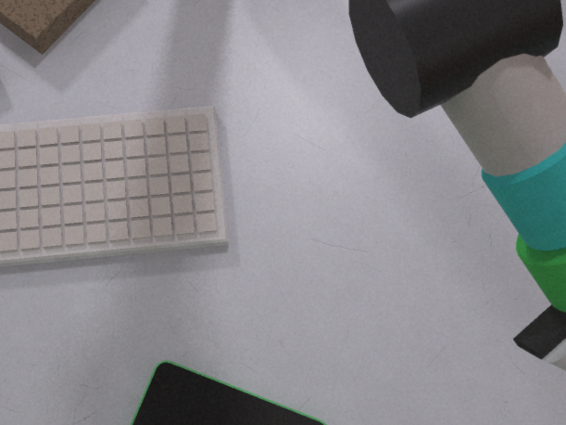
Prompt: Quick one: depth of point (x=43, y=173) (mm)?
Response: approximately 863 mm

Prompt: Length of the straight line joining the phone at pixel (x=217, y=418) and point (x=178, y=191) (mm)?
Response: approximately 199 mm

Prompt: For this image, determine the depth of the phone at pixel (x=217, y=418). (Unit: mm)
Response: approximately 807 mm

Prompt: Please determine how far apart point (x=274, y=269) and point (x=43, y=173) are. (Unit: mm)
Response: approximately 220 mm

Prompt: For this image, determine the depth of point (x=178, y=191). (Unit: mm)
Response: approximately 861 mm

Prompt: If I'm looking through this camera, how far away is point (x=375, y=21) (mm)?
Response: approximately 424 mm

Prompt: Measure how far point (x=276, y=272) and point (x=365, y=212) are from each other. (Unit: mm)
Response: approximately 97 mm

